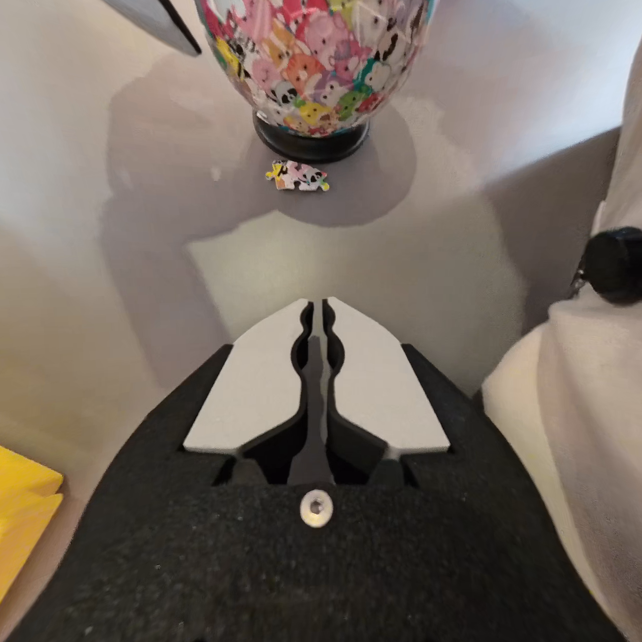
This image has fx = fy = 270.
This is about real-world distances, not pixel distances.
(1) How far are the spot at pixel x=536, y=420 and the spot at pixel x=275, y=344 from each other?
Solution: 13.5 centimetres
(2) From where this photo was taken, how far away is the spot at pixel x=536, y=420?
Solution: Its depth is about 13.4 centimetres.
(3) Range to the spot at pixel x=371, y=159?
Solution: It's about 20.5 centimetres away.
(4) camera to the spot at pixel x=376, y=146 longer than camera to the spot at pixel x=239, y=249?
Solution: Yep
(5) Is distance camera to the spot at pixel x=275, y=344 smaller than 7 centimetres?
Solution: Nope
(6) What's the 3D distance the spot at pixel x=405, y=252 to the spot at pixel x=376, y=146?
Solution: About 9.1 centimetres.
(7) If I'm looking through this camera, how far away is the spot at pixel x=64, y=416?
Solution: That's 14.9 centimetres.
